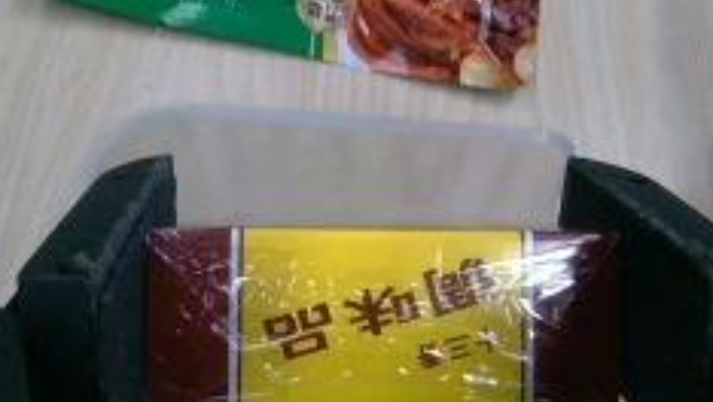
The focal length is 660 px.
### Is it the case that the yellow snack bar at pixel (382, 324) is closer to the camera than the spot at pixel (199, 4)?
yep

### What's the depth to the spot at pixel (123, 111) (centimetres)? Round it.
27 cm

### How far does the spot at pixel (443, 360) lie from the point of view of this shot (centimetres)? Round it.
8 cm

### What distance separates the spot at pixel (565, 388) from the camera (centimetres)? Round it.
9 cm

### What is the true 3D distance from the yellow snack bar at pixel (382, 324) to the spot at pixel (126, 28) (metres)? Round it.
0.25 m

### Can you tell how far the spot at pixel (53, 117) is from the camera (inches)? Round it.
11 in

